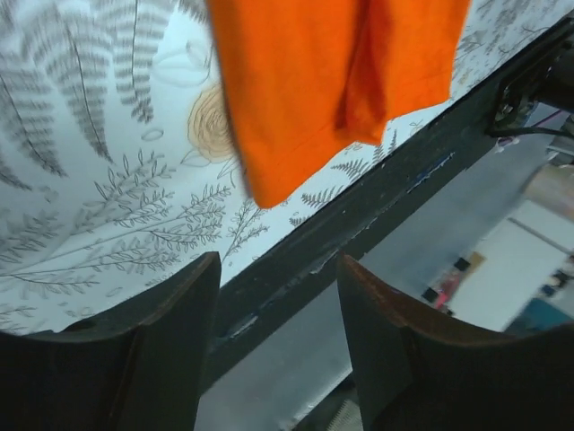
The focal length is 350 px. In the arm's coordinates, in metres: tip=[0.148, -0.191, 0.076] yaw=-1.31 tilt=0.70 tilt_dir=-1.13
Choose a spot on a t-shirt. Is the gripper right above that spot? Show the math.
T-shirt: pixel (317, 72)
Spot straight below the gripper: (201, 189)
Offset right in the picture ≈ 0.070 m
Offset up in the picture ≈ 0.046 m
Picture right, in the arm's axes = (cos(yaw), sin(yaw)) = (cos(-1.31), sin(-1.31)) = (0.258, -0.966)
Picture up, in the arm's axes = (-sin(yaw), cos(yaw)) = (0.966, 0.258)
Move = offset right * picture right + offset up * picture up = 0.070 * (0.258, -0.966) + 0.046 * (0.966, 0.258) = (0.062, -0.056) m
New position = tip + move = (0.148, -0.191) + (0.062, -0.056) = (0.210, -0.247) m
Length of the move = sqrt(0.062^2 + (-0.056)^2) = 0.084 m
Lined up (within 0.02 m)? 0.084 >= 0.02, so no
